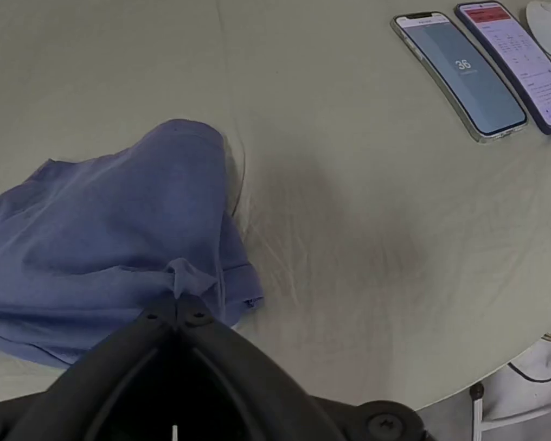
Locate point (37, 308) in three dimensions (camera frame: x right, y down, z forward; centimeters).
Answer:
(-12.9, 5.8, 13.5)

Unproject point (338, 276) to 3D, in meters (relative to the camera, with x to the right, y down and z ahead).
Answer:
(0.037, 0.032, 0.176)

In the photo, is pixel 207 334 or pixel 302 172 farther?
pixel 302 172

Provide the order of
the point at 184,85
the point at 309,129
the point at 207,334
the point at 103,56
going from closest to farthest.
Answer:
the point at 207,334 → the point at 309,129 → the point at 184,85 → the point at 103,56

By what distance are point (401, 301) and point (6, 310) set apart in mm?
233

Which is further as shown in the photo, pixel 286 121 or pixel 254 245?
pixel 286 121

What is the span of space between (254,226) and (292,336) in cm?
6.8

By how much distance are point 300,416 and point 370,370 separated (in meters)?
0.118

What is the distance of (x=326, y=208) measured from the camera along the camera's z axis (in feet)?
0.627

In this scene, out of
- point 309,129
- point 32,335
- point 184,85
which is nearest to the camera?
point 32,335

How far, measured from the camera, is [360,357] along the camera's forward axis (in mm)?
160

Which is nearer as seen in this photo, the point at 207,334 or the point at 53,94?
the point at 207,334

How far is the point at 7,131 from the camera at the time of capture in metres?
0.233

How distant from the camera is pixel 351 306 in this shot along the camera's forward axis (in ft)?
0.557

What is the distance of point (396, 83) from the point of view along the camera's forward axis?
22.3 centimetres

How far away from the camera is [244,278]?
169mm

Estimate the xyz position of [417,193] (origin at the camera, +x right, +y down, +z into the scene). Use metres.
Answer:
(0.093, -0.014, 0.191)

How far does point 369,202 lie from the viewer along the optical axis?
19.1 cm

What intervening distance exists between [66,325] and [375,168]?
0.211m

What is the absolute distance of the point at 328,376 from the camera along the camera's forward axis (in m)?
0.157

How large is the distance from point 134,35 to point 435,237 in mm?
340

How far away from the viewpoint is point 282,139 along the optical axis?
0.210 m

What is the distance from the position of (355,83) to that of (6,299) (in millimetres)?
287
